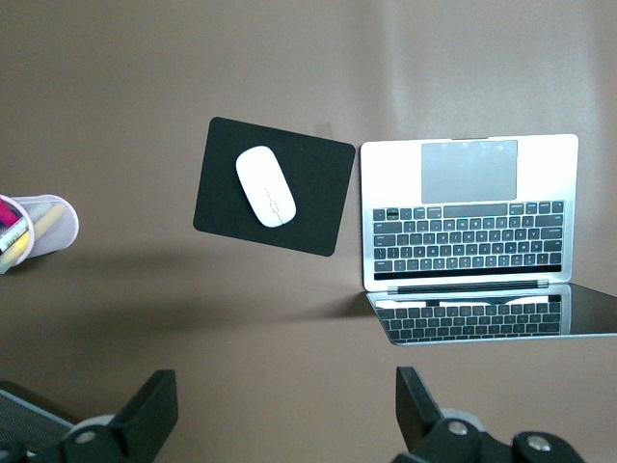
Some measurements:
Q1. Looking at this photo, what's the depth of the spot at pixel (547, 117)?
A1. 514 millimeters

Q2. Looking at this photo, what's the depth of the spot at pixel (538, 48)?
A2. 502 millimeters

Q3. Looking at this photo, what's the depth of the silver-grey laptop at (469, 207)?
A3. 525 millimeters

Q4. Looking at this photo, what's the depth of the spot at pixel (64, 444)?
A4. 101 millimeters

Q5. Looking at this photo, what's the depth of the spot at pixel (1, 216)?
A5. 437 millimeters

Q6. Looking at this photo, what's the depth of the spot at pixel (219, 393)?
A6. 566 millimeters

